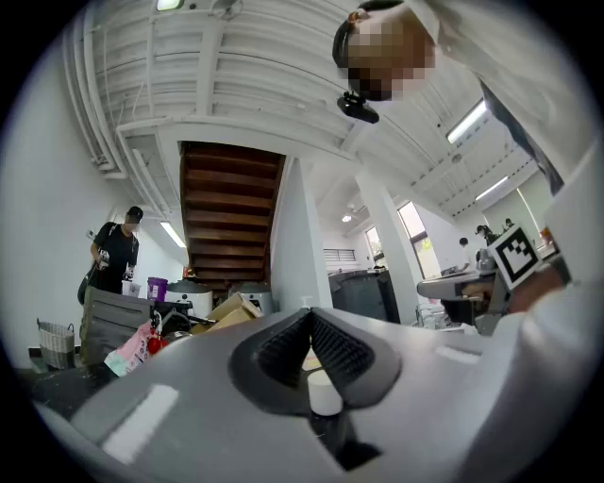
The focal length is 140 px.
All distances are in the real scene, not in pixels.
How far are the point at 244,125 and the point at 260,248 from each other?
168.2cm

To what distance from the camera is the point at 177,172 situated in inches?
50.01

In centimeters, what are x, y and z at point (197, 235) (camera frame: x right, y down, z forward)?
(-146.2, -6.7, 169.7)

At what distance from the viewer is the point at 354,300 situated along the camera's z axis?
3.473ft

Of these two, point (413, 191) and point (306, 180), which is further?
point (413, 191)

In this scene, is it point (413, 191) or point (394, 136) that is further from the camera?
point (413, 191)

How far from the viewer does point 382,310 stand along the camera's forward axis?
3.810 ft

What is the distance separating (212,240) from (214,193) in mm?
663

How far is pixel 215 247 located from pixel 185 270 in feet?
2.28

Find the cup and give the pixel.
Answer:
(325, 391)

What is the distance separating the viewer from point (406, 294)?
1129 millimetres

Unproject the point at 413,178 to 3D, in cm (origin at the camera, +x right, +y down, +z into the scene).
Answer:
(209.4, -117.6, 219.9)

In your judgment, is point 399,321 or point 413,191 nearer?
point 399,321

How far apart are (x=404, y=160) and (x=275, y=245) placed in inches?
99.56

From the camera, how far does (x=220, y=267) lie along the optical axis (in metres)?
2.05

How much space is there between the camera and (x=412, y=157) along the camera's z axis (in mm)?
1757

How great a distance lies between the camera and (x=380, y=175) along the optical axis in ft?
6.03

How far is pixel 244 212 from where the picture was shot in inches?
73.84
